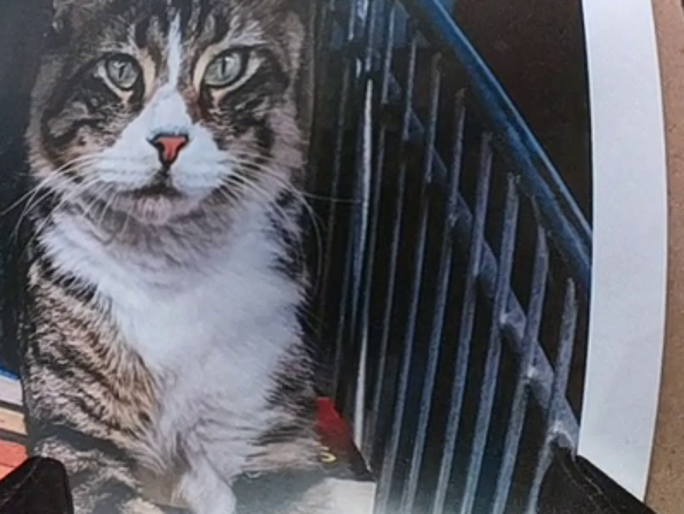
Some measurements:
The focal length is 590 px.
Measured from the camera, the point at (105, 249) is 6.1 inches away.
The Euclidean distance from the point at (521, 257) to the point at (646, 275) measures 1.1 inches.
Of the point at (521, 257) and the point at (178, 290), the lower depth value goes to the point at (521, 257).
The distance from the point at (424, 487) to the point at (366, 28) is 4.2 inches.
